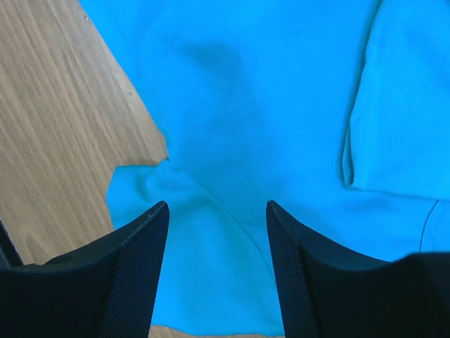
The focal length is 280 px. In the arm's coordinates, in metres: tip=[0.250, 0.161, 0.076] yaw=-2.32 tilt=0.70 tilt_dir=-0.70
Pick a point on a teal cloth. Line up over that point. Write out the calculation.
Teal cloth: at (250, 89)
Going straight down, the gripper lands at: (221, 183)
Error right in the image ≈ 0.021 m
Error up in the image ≈ 0.067 m
Image right, in the arm's axes = (cos(yaw), sin(yaw)) = (cos(-2.32), sin(-2.32)) = (-0.681, -0.732)
Image up, in the arm's axes = (-sin(yaw), cos(yaw)) = (0.732, -0.681)
Move = error right × image right + error up × image up = 0.021 × (-0.681, -0.732) + 0.067 × (0.732, -0.681) = (0.035, -0.061) m
New position = tip + move = (0.250, 0.161) + (0.035, -0.061) = (0.285, 0.100) m
Length of the move = √(0.035² + (-0.061)²) = 0.070 m
Lined up before the move (within 0.02 m)? 0.070 ≥ 0.02, so no
